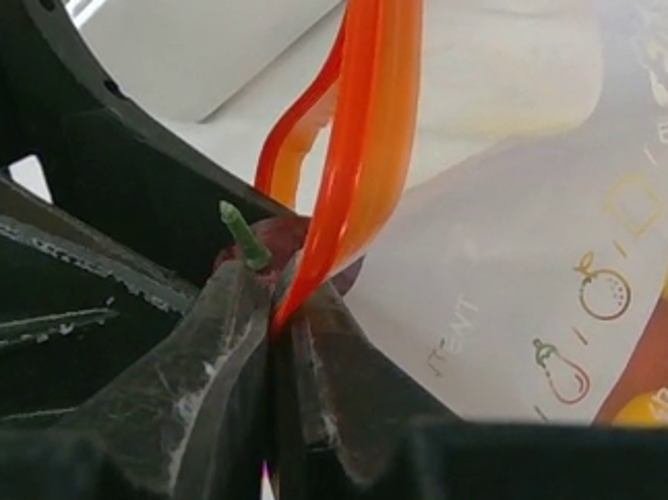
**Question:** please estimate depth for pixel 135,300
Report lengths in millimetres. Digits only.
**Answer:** 184

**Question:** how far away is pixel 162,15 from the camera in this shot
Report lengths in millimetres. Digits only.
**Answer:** 438

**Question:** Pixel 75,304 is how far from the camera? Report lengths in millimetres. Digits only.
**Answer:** 186

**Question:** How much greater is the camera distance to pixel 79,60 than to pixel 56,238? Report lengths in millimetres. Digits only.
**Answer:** 64

